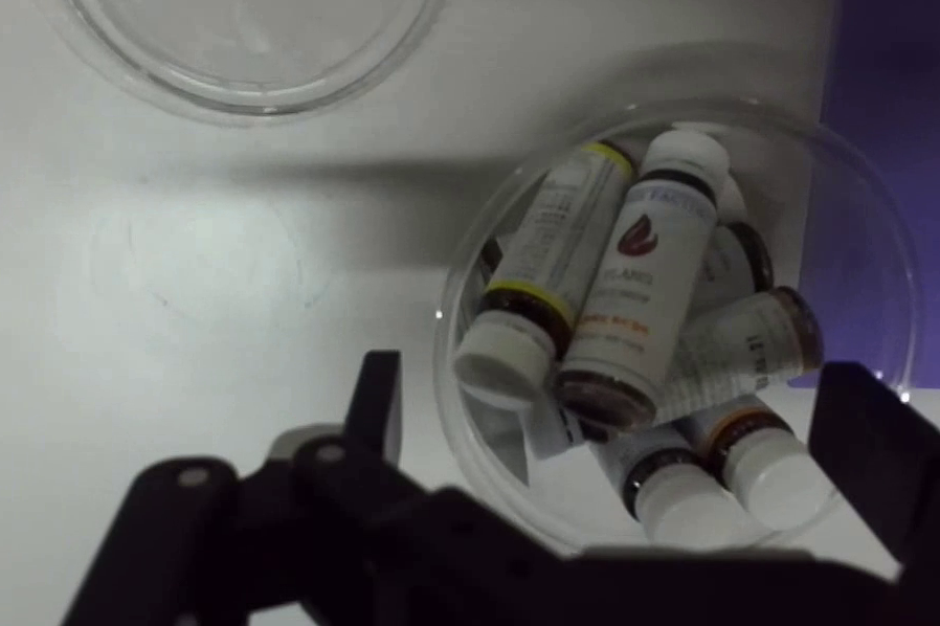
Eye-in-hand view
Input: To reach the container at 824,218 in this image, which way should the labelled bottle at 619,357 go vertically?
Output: up
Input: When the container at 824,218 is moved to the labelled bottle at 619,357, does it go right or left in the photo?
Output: left
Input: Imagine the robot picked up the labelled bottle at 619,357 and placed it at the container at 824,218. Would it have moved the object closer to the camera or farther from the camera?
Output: farther
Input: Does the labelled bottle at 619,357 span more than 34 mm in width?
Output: No.
